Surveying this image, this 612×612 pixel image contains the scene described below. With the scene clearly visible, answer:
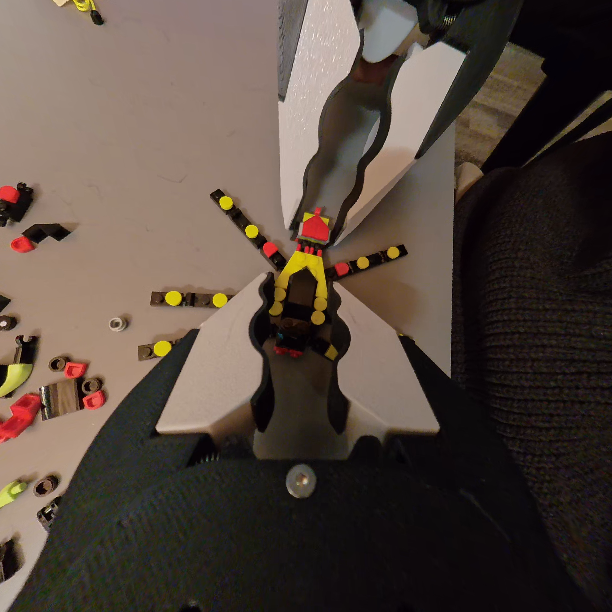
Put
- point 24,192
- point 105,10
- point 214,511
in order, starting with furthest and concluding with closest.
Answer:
1. point 105,10
2. point 24,192
3. point 214,511

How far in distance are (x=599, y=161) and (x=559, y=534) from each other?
0.738ft

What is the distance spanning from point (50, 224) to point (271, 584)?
0.188 m

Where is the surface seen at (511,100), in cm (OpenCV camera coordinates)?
(111.1, -111.3, 139.1)

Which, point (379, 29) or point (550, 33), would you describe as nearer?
point (379, 29)

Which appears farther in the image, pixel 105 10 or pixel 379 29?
pixel 105 10

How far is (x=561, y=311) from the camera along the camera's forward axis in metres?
0.128

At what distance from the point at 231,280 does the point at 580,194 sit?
22.7 cm

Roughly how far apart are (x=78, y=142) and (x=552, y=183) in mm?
312

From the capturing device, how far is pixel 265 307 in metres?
0.107

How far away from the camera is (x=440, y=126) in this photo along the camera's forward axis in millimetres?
123

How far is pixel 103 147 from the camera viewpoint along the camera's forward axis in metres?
0.163

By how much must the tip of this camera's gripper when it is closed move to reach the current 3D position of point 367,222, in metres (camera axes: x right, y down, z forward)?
(0.045, -0.047, 0.034)

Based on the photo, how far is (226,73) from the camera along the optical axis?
0.637 ft

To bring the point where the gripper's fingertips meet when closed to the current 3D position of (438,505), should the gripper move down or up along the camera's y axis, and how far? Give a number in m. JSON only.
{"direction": "down", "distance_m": 0.051}

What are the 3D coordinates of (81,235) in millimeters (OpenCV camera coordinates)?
(-130, -41, 149)

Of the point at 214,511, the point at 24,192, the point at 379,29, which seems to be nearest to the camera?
the point at 214,511

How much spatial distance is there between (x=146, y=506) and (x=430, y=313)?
0.584 feet

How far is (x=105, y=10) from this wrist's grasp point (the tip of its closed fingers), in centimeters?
25.1

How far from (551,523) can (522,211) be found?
17.5cm

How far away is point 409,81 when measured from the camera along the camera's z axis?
0.114m

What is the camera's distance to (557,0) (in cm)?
18.1

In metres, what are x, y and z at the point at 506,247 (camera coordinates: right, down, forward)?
(0.125, -0.037, 0.160)

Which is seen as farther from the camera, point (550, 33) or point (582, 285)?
point (550, 33)

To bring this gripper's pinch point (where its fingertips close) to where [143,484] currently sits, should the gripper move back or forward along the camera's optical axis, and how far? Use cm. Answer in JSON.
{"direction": "back", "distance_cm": 10.0}

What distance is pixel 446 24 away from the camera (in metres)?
0.106

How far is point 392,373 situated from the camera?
79 millimetres
